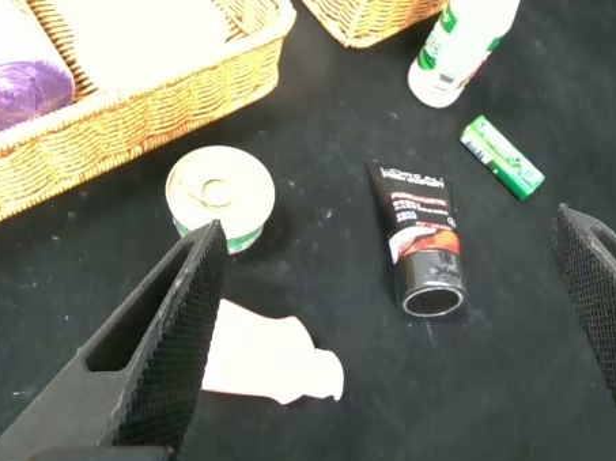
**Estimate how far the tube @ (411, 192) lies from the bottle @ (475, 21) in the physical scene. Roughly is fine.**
14 cm

